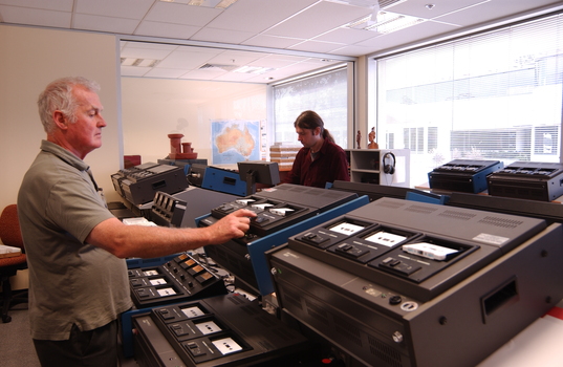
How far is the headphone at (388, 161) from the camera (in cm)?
512.9
